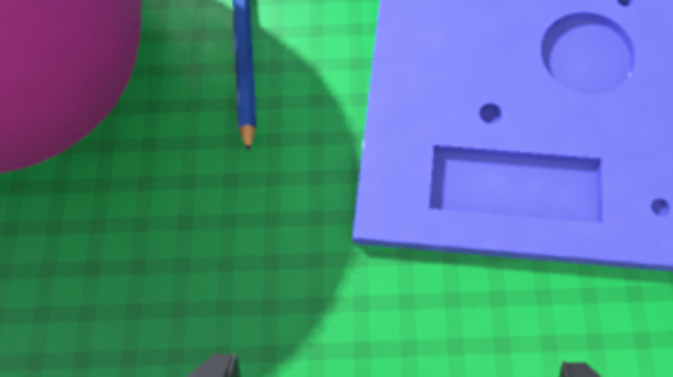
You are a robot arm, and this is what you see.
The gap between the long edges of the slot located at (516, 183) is 3.1 cm.
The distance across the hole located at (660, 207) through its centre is 0.8 cm.
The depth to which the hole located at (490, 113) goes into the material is 0.7 cm.
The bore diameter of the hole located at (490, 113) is 1.1 cm.
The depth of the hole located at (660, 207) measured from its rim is 0.5 cm.
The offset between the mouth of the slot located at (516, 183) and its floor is 0.7 cm.
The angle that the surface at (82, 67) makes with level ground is 82 degrees.
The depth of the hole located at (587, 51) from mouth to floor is 0.6 cm.
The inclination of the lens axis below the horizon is 69 degrees.
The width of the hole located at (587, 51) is 4.5 cm.
